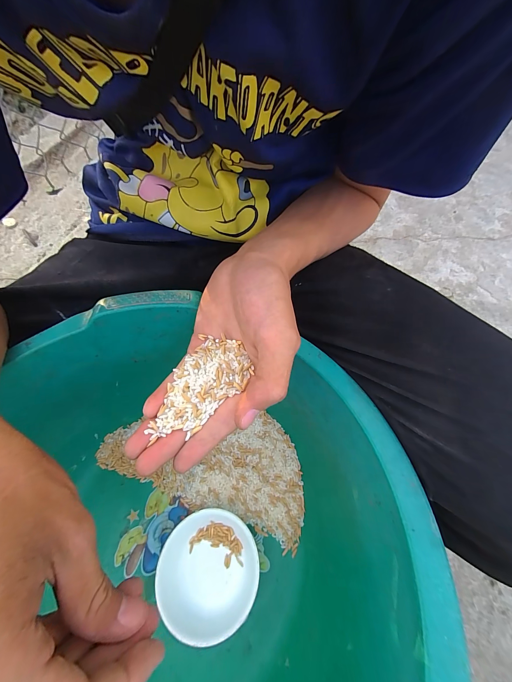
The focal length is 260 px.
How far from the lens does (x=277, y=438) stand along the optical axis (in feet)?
0.932

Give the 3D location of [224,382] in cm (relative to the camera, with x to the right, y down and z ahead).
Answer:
(-2.1, 2.8, 17.8)

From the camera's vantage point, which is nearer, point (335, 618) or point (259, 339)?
point (259, 339)

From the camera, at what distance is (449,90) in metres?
0.160

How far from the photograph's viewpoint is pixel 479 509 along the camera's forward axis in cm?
13.0

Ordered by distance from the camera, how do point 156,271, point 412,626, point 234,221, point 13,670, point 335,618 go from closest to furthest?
point 13,670, point 412,626, point 335,618, point 234,221, point 156,271

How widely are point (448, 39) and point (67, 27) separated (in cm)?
20.3

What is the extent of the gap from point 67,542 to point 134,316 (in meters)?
0.167

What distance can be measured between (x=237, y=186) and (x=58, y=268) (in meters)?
0.239

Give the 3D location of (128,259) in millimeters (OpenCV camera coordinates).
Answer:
(-156, -100, 318)

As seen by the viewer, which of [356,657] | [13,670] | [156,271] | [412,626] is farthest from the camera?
[156,271]

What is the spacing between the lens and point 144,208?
0.287 m

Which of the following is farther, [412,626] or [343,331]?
[343,331]

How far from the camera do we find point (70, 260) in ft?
1.067

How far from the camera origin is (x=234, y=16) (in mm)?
143

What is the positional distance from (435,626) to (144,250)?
1.255 ft

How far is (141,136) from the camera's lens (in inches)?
11.16

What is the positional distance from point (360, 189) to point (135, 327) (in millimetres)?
274

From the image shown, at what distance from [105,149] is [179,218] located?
164mm

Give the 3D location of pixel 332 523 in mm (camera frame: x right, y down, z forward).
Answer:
(65, 155, 222)

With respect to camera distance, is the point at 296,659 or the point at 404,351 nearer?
the point at 404,351

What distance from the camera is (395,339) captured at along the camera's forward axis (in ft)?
0.597

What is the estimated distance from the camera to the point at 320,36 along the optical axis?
0.141 m
